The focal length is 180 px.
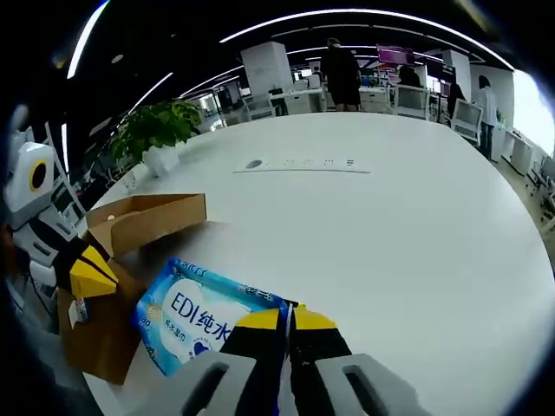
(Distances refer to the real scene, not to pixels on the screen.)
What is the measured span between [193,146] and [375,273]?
0.971 m

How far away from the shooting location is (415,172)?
0.885ft

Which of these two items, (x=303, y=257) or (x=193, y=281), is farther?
(x=303, y=257)

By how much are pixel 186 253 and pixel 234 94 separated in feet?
20.564

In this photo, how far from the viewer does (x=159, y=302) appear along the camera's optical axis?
14.0cm

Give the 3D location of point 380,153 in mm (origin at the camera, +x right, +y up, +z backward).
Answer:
(209, 152, -341)

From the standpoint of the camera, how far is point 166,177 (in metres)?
0.548

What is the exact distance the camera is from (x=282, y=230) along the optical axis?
0.233 metres

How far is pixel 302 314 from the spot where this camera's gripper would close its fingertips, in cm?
3.4

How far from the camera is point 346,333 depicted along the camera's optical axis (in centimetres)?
12.7

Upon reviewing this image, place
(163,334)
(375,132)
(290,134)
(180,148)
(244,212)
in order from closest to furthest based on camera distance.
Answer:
(163,334)
(244,212)
(375,132)
(290,134)
(180,148)

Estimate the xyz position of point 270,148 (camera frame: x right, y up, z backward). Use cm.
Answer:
(-3.7, 20.4, -47.1)

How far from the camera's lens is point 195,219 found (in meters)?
0.234

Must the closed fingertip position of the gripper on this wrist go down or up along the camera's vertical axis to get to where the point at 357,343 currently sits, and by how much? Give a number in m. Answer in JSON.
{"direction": "down", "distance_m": 0.043}

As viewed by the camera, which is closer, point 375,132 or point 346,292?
point 346,292

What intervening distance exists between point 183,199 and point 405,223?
0.928ft

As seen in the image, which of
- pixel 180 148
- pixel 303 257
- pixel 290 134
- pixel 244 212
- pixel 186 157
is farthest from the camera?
pixel 180 148

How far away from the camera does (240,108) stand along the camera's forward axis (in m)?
4.248

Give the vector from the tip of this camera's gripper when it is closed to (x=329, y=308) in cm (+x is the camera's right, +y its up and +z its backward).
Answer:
(2.9, -2.1, -2.0)

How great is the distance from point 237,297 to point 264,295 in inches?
0.99

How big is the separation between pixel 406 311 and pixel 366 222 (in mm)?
120

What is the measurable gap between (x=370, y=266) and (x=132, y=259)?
0.388 m

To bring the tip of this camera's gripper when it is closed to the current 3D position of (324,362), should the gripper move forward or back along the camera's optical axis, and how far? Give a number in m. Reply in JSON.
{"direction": "back", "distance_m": 0.077}

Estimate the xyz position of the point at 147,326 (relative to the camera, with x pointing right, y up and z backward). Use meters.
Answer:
(-0.134, -0.101, -0.120)

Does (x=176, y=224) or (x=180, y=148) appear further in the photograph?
(x=180, y=148)

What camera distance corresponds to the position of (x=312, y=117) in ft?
2.309

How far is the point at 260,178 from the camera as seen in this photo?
0.349 m
